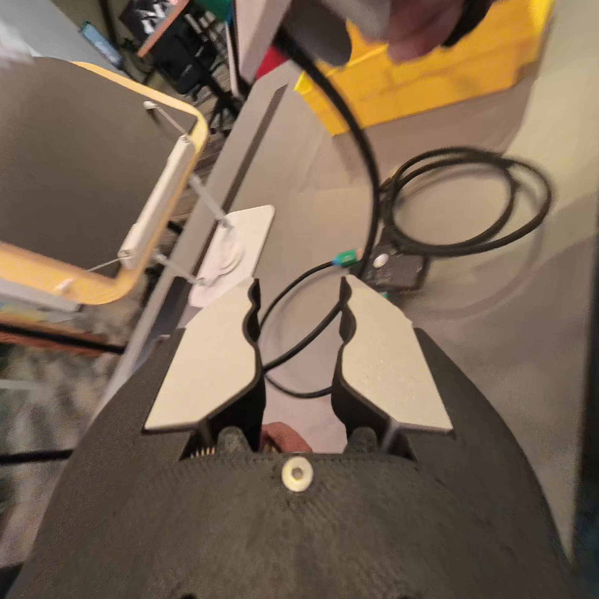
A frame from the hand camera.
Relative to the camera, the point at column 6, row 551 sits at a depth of 81 in.
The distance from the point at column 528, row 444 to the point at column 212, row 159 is 123 in.
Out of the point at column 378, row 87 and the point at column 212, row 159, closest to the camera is the point at column 378, row 87.
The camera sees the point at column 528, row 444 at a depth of 8 in.
